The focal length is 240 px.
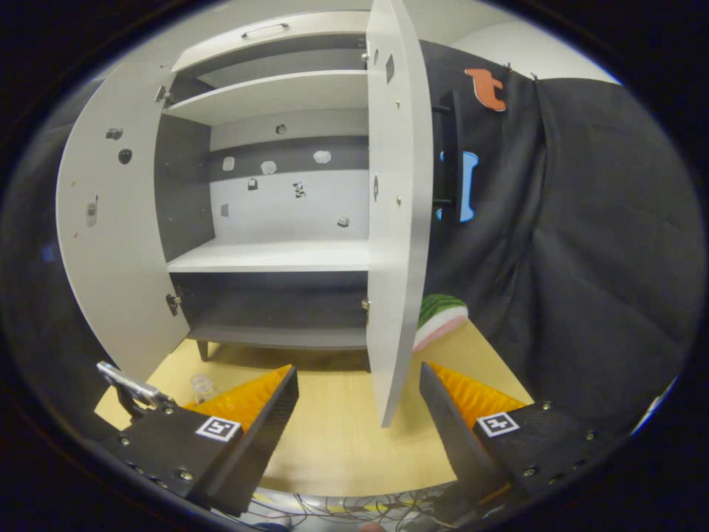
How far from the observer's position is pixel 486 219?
31.63 inches

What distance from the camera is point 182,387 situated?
1.553 feet

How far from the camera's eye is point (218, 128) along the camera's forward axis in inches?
22.08

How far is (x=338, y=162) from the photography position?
65.1 cm

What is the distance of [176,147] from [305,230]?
0.513 meters

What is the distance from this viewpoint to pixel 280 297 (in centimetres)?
77.9

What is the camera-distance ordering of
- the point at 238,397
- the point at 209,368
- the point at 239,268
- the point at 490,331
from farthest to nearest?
the point at 490,331, the point at 209,368, the point at 239,268, the point at 238,397

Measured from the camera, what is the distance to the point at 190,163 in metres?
0.507

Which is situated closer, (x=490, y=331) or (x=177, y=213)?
(x=177, y=213)

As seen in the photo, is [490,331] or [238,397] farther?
[490,331]

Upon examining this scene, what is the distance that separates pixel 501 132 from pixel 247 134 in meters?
0.921

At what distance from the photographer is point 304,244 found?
0.645 meters

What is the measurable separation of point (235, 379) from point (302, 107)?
36.59 inches

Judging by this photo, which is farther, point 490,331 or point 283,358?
point 490,331

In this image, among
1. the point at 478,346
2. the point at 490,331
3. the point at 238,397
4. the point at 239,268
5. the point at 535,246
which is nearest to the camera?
the point at 238,397

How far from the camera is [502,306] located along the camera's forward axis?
97.1 cm

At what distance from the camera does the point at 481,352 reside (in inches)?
24.94

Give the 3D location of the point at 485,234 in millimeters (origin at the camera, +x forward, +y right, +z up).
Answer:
(830, 521, 145)

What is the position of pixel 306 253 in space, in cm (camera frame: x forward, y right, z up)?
(56.4, -11.7, 3.4)

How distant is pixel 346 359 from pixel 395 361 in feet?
1.540

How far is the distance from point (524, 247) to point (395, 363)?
0.938 metres

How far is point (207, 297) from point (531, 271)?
1.299 metres

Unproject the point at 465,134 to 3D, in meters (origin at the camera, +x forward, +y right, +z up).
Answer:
(0.666, 0.403, 0.545)
